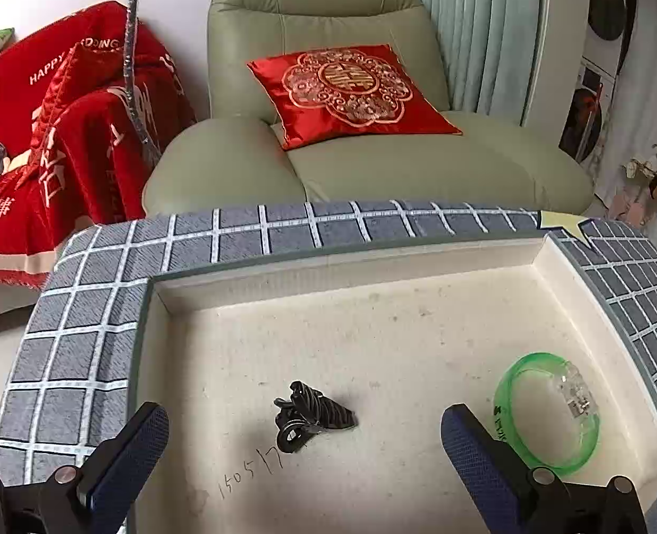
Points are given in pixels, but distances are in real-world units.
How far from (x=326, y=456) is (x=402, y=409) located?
0.045 m

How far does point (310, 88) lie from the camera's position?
0.667 meters

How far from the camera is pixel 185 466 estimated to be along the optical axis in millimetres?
119

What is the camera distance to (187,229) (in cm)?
25.2

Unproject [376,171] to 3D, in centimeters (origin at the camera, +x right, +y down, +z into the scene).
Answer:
(8.4, -16.5, 54.3)

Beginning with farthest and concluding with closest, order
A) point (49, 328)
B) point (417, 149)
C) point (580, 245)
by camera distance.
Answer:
point (417, 149) → point (580, 245) → point (49, 328)

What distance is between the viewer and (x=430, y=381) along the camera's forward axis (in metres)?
0.160

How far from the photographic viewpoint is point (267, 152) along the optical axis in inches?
22.11

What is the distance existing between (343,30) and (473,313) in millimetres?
989

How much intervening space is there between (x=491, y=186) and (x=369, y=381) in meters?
0.520

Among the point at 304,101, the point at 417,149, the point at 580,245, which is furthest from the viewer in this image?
the point at 304,101

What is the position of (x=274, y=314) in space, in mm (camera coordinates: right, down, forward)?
(-31, 28, 188)

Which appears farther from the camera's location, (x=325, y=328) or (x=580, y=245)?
(x=580, y=245)

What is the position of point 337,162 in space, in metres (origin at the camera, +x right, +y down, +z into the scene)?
(0.019, -0.189, 0.569)

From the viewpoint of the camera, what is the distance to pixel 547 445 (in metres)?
0.129

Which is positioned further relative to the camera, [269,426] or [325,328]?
[325,328]

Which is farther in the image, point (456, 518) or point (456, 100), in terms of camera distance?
point (456, 100)

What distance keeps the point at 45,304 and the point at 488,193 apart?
63.6 centimetres

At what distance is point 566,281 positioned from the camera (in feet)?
0.667

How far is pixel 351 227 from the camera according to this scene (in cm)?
26.2

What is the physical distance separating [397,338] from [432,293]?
46 mm

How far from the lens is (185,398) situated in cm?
14.6

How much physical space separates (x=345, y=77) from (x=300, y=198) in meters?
0.429
